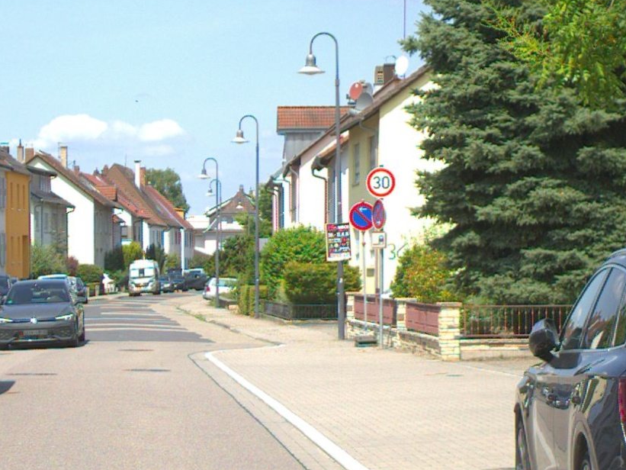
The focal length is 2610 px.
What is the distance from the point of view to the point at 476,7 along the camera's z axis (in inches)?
1851

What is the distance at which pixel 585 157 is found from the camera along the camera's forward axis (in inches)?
1795

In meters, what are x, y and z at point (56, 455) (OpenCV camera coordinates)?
(-2.18, 1.86, 22.08)

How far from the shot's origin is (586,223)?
4560 centimetres

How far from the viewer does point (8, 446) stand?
23.2 m

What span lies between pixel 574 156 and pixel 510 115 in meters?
1.31

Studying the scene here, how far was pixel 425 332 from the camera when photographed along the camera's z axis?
5095 centimetres

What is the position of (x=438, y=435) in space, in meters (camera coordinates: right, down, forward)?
(1.18, 1.87, 24.59)

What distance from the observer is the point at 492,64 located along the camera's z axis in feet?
150

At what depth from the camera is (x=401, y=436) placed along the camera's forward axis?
2441 centimetres

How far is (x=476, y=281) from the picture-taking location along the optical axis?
46968 mm

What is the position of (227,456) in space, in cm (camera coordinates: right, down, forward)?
(-73, 188, 2225)

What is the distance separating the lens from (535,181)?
4550 cm
